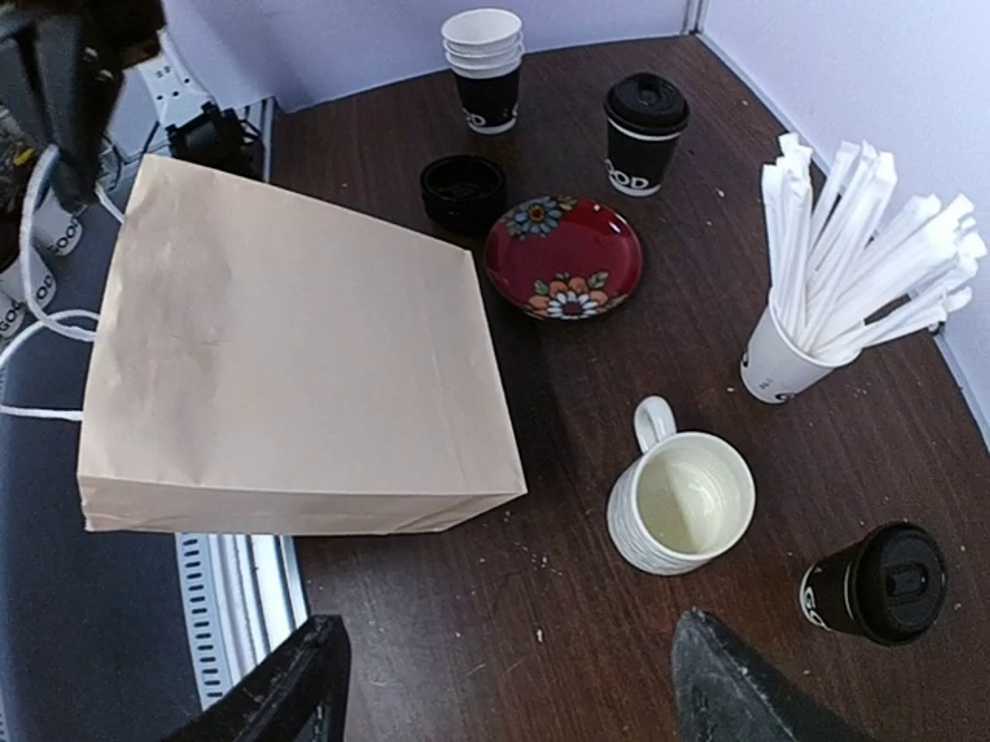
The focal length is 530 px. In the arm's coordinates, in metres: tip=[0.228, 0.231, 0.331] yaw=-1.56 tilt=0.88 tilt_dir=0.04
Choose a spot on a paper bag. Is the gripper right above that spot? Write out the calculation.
Paper bag: pixel (294, 371)
Going straight down, the gripper lands at: (524, 623)
Error right in the picture ~ -0.121 m
Error up in the picture ~ 0.129 m
Picture right, in the arm's axes = (cos(yaw), sin(yaw)) = (cos(-1.56), sin(-1.56)) = (0.011, -1.000)
Picture up, in the arm's axes = (-sin(yaw), cos(yaw)) = (1.000, 0.011)
Move = error right * picture right + error up * picture up = -0.121 * (0.011, -1.000) + 0.129 * (1.000, 0.011) = (0.128, 0.122) m
Goal = tip + move = (0.228, 0.231) + (0.128, 0.122) = (0.356, 0.353) m
Distance to move = sqrt(0.128**2 + 0.122**2) = 0.177 m
Lined up (within 0.02 m)? 0.177 >= 0.02, so no
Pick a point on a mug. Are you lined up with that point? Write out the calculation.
Mug: pixel (682, 506)
Going straight down, the gripper lands at: (524, 623)
Error right in the picture ~ 0.132 m
Error up in the picture ~ 0.088 m
Picture right, in the arm's axes = (cos(yaw), sin(yaw)) = (cos(-1.56), sin(-1.56)) = (0.011, -1.000)
Picture up, in the arm's axes = (-sin(yaw), cos(yaw)) = (1.000, 0.011)
Move = error right * picture right + error up * picture up = 0.132 * (0.011, -1.000) + 0.088 * (1.000, 0.011) = (0.089, -0.131) m
Goal = tip + move = (0.228, 0.231) + (0.089, -0.131) = (0.317, 0.100) m
Distance to move = sqrt(0.089**2 + (-0.131)**2) = 0.158 m
Lined up (within 0.02 m)? 0.158 >= 0.02, so no
